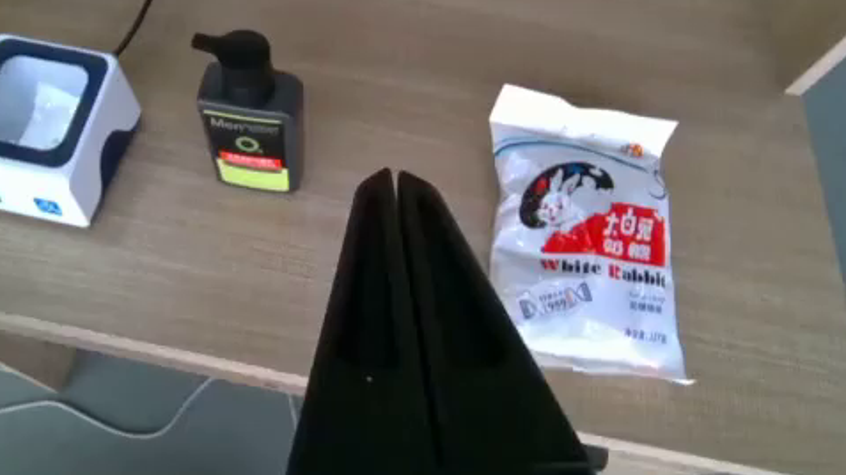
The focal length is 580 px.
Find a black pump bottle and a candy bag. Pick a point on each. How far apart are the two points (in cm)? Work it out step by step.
Black pump bottle: at (250, 128), depth ≈ 37.4 cm
Candy bag: at (586, 233), depth ≈ 41.4 cm
Gap in the image plane ≈ 24.2 cm
Depth gap = 41.4 − 37.4 = 4.0 cm
Distance = √(gap in the image plane² + depth gap²) = √(24.2² + 4.0²) = 24.5 cm
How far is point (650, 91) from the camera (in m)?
0.529
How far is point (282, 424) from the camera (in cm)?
103.5
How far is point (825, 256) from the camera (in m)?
0.463
